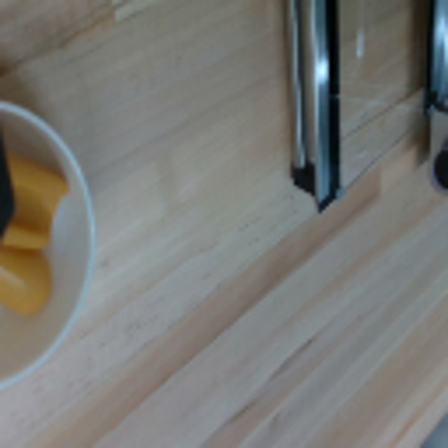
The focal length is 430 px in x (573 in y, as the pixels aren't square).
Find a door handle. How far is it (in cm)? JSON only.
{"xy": [313, 33], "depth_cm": 33.5}
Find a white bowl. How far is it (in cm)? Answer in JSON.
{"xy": [26, 344], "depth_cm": 26.1}
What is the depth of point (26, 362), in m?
0.255
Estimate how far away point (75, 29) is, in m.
0.271
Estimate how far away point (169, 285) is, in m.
0.353
